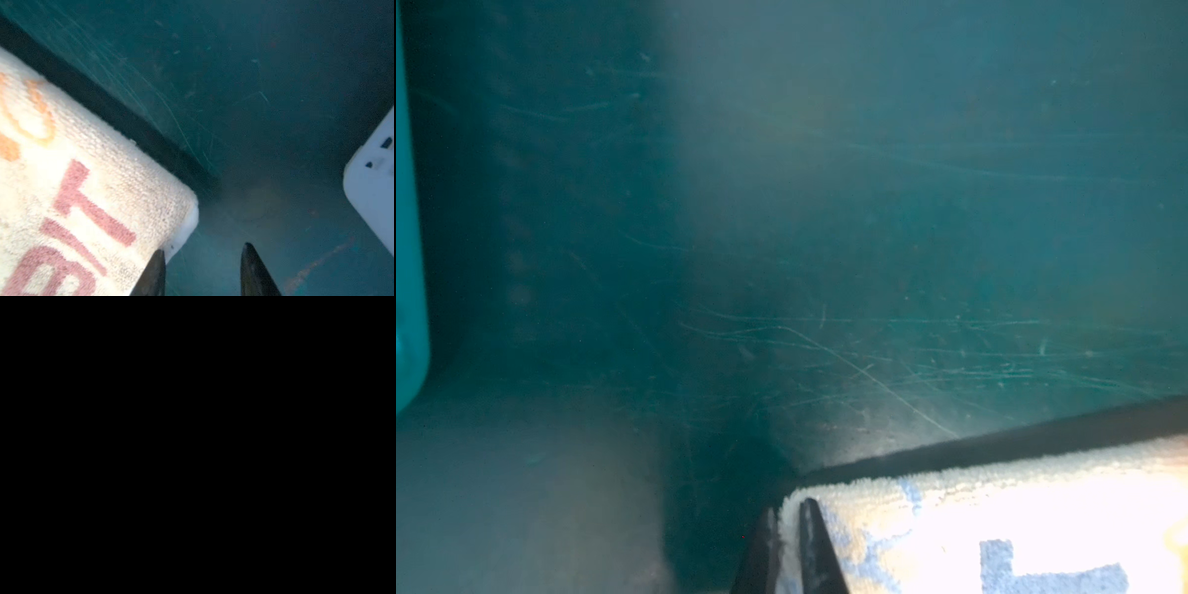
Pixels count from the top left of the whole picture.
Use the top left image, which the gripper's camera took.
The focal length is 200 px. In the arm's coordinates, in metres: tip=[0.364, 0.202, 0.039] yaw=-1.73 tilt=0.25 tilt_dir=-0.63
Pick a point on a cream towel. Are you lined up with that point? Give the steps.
Cream towel: pixel (11, 180)
Going straight down, the gripper lands at: (189, 247)
Error right in the picture ≈ -0.077 m
Error up in the picture ≈ 0.035 m
Picture right, in the arm's axes = (cos(yaw), sin(yaw)) = (cos(-1.73), sin(-1.73)) = (-0.159, -0.987)
Picture up, in the arm's axes = (-sin(yaw), cos(yaw)) = (0.987, -0.159)
Move = error right × picture right + error up × picture up = -0.077 × (-0.159, -0.987) + 0.035 × (0.987, -0.159) = (0.047, 0.070) m
Target = tip + move = (0.364, 0.202) + (0.047, 0.070) = (0.411, 0.272) m
Length of the move = √(0.047² + 0.070²) = 0.084 m
Lined up (within 0.02 m)? 0.084 ≥ 0.02, so no
